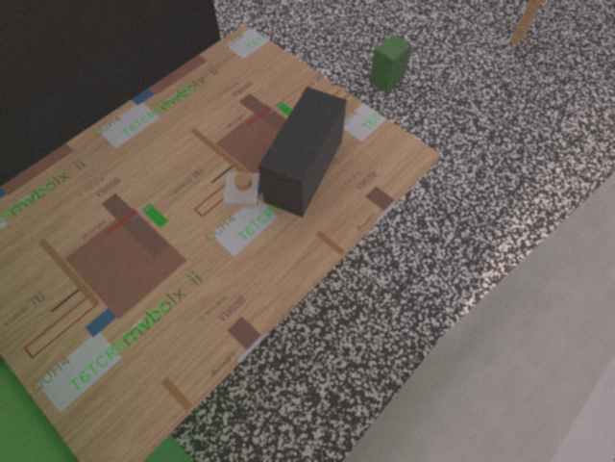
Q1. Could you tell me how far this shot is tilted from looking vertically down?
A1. About 28 deg

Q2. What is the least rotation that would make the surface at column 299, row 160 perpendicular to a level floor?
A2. About 90 deg

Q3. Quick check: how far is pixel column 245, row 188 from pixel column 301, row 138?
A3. About 156mm

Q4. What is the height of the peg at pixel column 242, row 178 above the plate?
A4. About 19mm

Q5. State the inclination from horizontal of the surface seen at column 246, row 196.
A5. About 0 deg

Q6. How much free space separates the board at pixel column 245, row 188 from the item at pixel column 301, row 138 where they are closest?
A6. About 13mm

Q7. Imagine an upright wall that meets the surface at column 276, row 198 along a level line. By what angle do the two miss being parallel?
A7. About 0 deg

